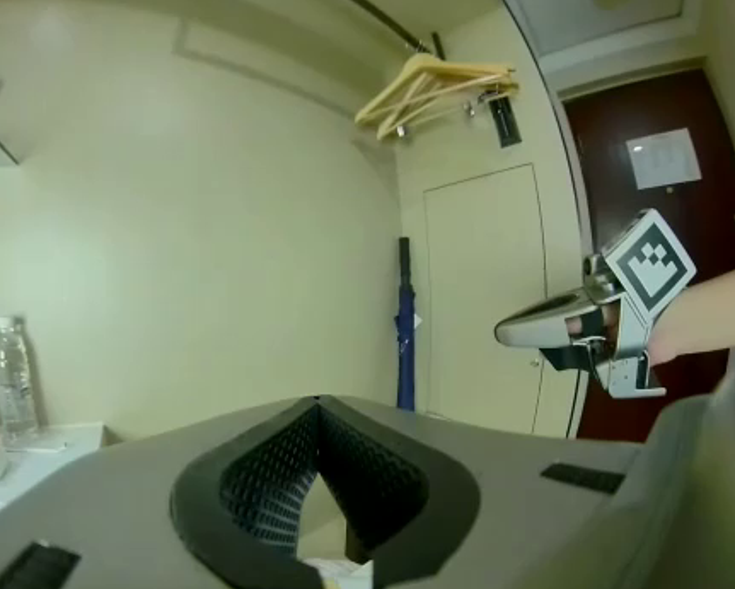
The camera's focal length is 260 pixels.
What's the range from the camera to pixel (280, 347) (centimeters)?
59.7 cm
What is the depth value of pixel (398, 101) (centimeters)?
66.1 cm
Please compute the straight-line distance between pixel (480, 306) and pixel (357, 448). I need it in centimeters.
78.0 cm
At what distance from the camera does pixel (505, 306) appear (centimeters)?
73.4 cm
which of pixel (357, 448) and pixel (532, 188) does the camera see from farther away
Pixel (532, 188)
